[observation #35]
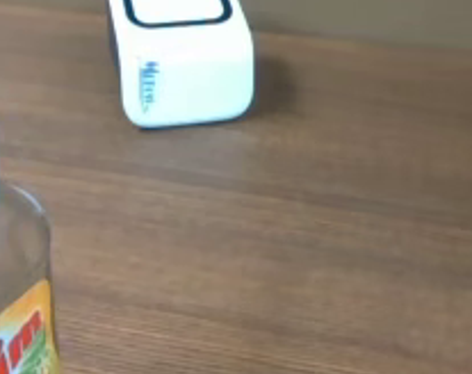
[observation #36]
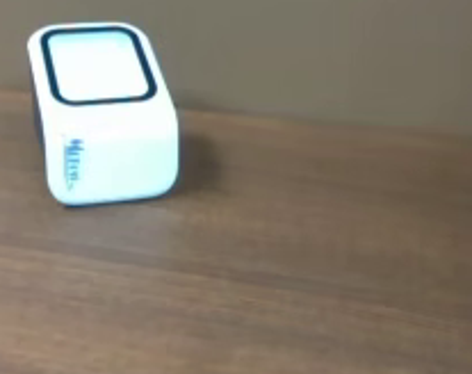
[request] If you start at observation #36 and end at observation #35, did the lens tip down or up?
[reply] down
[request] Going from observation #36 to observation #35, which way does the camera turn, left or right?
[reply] left
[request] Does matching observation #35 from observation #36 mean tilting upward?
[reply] no
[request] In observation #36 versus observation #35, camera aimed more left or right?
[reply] right
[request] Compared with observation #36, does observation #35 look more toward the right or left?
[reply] left
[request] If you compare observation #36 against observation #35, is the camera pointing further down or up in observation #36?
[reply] up
